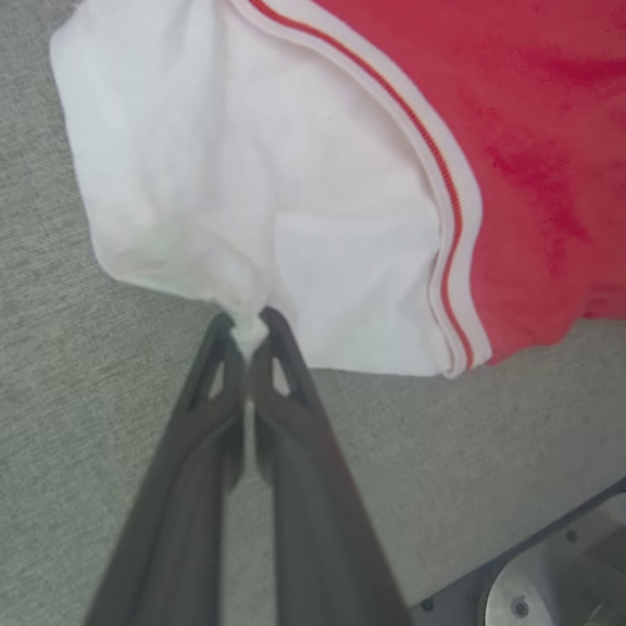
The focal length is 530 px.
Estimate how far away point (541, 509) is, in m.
0.185
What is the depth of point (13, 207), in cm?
15.0
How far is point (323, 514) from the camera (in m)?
0.063
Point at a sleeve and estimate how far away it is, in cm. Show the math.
Position in the image: (236, 173)
Endpoints: (68, 19), (437, 374)
Span in the image = √((437 - 68)² + (374 - 19)²) = 512 px
Real span ≈ 14.5 cm
Depth = focal length · real span / span in the image = 530 · 14.5 / 512 = 15.0 cm
